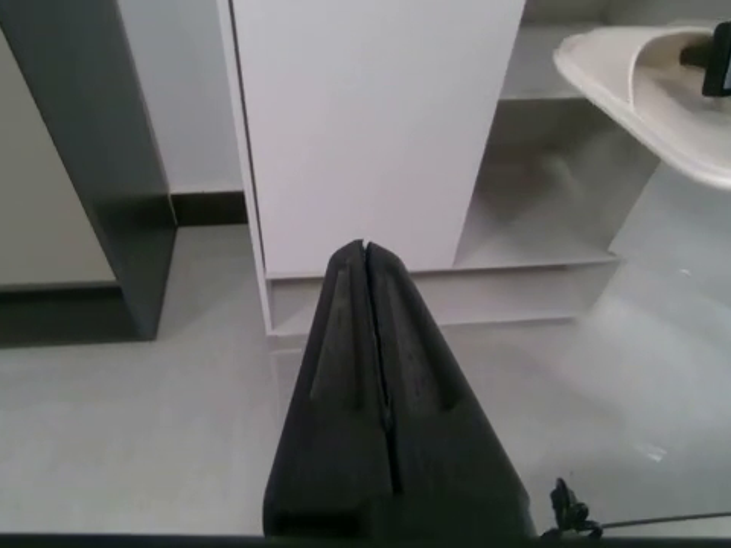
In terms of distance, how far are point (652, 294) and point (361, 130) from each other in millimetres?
588

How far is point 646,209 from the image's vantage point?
61.0cm

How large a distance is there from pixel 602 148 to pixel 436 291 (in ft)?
0.962

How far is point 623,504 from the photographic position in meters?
0.611

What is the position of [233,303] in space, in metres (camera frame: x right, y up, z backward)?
(-0.205, -0.046, -0.758)

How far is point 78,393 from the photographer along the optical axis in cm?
63.3

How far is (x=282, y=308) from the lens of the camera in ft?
2.366

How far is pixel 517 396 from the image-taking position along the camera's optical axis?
0.689m

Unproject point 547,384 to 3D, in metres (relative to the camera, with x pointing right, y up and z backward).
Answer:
(0.250, -0.153, -0.706)

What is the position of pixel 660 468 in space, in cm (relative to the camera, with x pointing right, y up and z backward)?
(36.8, -24.4, -64.7)

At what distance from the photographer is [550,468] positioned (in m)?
0.629

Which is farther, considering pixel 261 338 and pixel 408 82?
pixel 261 338

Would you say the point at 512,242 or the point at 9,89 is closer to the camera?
the point at 9,89

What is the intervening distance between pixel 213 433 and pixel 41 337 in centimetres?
29.2

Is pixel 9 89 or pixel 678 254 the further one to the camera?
pixel 678 254

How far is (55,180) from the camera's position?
1.572 feet

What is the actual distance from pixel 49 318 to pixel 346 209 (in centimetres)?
46.7

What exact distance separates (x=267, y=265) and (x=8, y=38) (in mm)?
334

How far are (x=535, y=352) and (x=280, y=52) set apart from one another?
0.537m

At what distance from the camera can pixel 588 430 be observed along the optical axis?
2.198 feet

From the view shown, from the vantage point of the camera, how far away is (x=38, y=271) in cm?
56.5
